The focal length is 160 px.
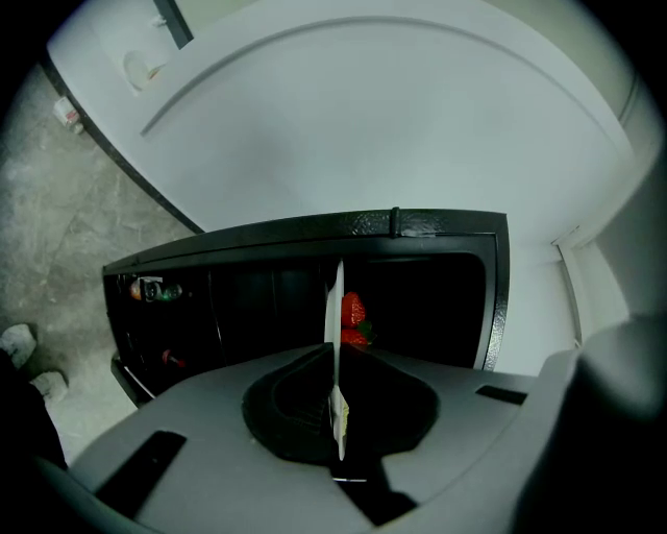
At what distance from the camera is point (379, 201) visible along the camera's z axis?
58.3cm

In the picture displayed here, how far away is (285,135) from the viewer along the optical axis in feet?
1.205

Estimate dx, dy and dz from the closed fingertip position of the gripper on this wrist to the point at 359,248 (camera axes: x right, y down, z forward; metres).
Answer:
(0.010, -0.066, 0.003)

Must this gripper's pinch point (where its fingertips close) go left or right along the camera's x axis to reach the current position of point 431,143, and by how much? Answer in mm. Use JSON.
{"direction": "right", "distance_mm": 286}

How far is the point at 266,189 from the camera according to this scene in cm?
53.4

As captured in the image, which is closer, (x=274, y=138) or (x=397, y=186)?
(x=274, y=138)

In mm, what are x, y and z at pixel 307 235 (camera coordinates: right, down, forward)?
(-20, -23, 115)

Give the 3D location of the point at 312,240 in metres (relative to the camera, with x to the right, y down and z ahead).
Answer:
(-0.017, -0.019, 0.116)

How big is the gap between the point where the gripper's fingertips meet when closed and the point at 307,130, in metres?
0.508

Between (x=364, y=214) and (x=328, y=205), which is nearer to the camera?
(x=364, y=214)

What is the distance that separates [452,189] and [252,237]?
0.704 m

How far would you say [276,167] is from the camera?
46.1 cm

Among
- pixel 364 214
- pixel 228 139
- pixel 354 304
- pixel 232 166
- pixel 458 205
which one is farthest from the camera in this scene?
pixel 458 205

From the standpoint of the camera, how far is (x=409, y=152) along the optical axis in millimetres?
401

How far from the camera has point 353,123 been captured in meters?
0.339

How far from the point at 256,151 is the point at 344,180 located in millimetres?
308

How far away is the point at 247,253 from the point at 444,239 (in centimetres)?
15.8

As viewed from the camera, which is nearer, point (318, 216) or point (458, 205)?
point (318, 216)

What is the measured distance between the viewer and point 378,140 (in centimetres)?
37.7

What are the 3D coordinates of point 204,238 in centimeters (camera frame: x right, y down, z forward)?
(-12.8, -2.7, 12.8)

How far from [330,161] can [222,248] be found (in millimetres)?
463

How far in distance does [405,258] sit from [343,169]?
47.8cm

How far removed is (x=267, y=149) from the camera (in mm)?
405

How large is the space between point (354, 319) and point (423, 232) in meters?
0.092

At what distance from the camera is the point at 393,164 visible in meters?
0.443

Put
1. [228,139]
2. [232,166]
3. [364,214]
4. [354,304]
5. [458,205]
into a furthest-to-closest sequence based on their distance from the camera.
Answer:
[458,205] > [232,166] > [228,139] > [354,304] > [364,214]
